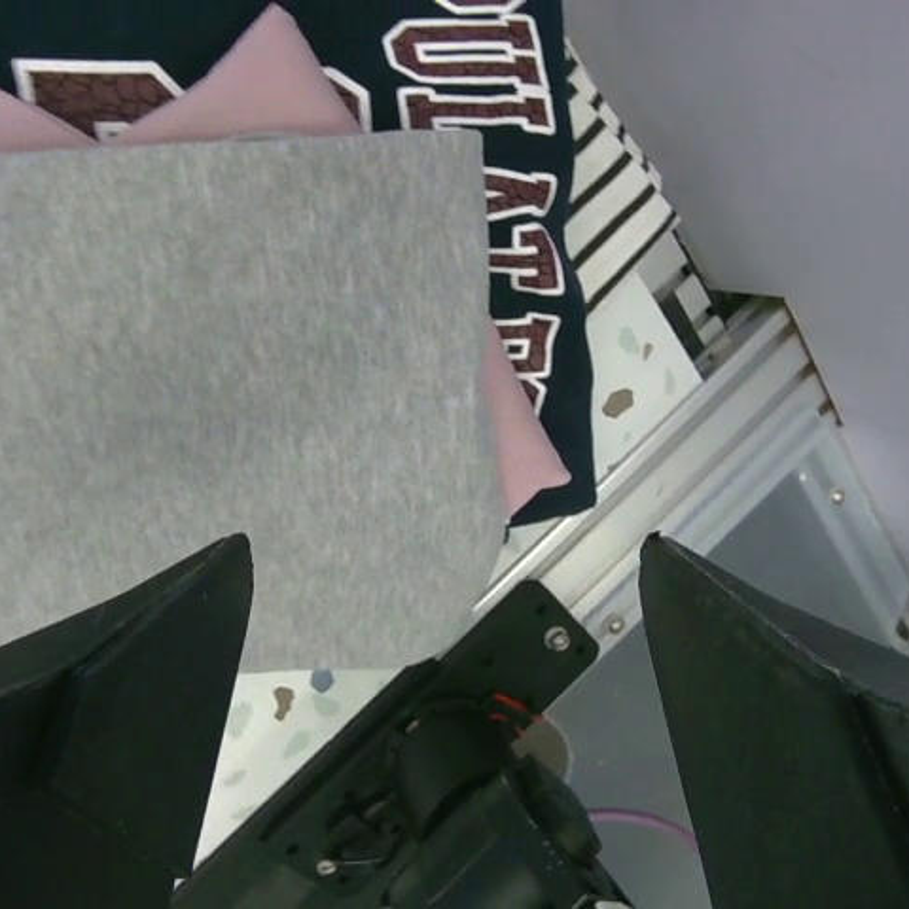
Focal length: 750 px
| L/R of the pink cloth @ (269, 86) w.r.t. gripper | Left. |
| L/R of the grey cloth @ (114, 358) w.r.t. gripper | Left. |
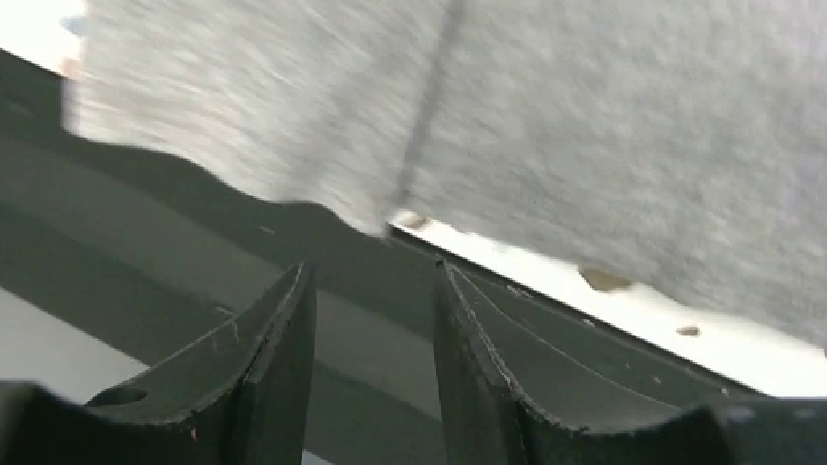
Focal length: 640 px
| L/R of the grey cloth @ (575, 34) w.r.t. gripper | Right. |
